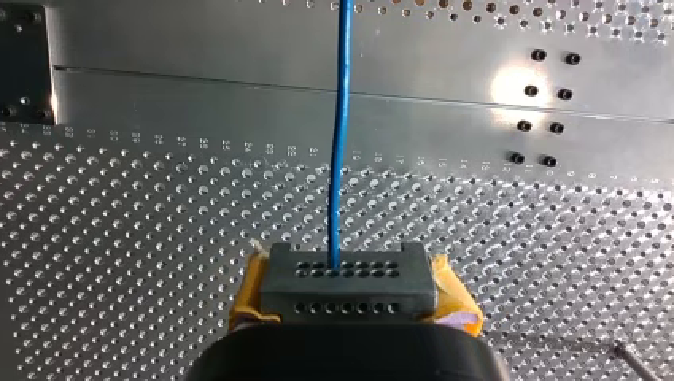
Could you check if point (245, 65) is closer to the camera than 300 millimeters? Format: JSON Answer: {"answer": false}
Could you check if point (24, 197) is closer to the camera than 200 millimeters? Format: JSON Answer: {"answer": false}
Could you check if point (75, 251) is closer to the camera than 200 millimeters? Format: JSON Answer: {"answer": false}
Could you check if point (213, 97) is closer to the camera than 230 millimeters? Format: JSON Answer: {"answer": false}
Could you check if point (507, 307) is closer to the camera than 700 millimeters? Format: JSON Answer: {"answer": true}
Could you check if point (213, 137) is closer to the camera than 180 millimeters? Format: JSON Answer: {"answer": false}
